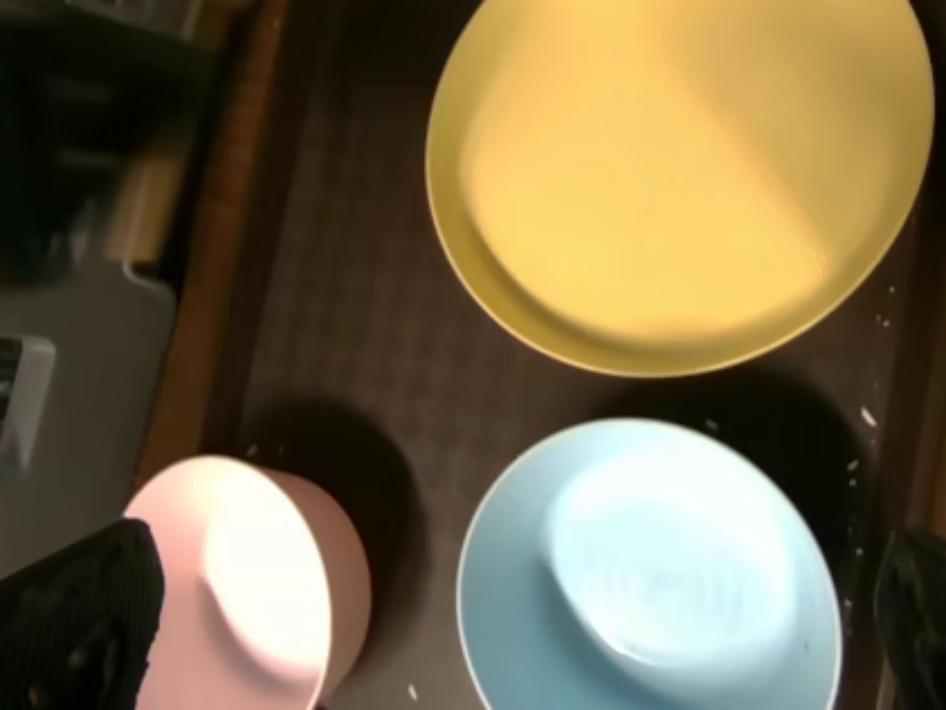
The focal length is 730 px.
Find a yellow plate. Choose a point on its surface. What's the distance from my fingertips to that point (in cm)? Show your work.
Where the fingertips would meet: pixel (508, 588), depth ≈ 9.5 cm
Yellow plate: pixel (679, 133), depth ≈ 28.2 cm
Forward = object depth − fingertip depth = 28.2 − 9.5 = 18.7 cm
Right of the fingertips ≈ 6.6 cm
Down from the fingertips ≈ -10.7 cm
Distance = √(forward² + right² + down²) = √(18.7² + 6.6² + (-10.7)²) = 22.5 cm
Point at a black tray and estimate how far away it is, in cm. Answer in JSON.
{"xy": [398, 401], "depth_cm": 31.9}
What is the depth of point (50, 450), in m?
0.34
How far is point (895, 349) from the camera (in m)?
0.25
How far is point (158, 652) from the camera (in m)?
0.32
